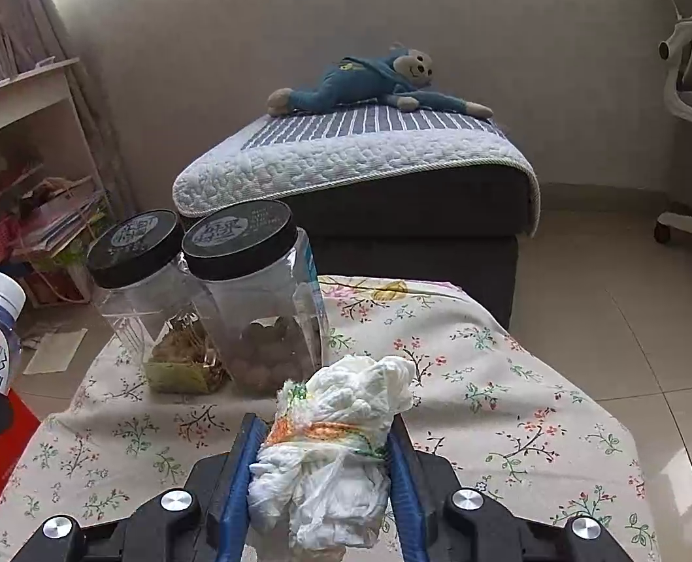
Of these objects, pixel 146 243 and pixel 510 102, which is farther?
pixel 510 102

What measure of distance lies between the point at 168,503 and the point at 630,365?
0.81 meters

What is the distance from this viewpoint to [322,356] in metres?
0.37

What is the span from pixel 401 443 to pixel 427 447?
0.22m

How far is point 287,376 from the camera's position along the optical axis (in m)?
0.35

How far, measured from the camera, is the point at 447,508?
70 millimetres

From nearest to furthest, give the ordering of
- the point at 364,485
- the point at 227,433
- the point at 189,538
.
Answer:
the point at 189,538 → the point at 364,485 → the point at 227,433

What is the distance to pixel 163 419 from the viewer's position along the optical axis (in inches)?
13.01

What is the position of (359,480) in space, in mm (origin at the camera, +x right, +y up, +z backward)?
(4, -50, -93)

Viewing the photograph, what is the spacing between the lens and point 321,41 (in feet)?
3.16

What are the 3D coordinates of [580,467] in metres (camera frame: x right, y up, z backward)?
(0.185, -0.138, -0.250)

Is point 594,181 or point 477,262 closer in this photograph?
point 477,262

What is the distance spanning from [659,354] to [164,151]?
1.44 metres

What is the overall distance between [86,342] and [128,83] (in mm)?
804

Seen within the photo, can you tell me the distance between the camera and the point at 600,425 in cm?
27.8

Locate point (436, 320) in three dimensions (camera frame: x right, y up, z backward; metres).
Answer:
(0.091, -0.039, -0.398)

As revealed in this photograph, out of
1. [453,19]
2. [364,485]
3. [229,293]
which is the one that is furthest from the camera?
[453,19]

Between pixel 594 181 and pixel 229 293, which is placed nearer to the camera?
pixel 229 293

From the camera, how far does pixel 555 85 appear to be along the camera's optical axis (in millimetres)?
946

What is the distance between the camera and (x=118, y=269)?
0.28 meters

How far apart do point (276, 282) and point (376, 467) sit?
0.21 meters

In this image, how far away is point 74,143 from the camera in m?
1.02

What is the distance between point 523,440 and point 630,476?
10.1 cm
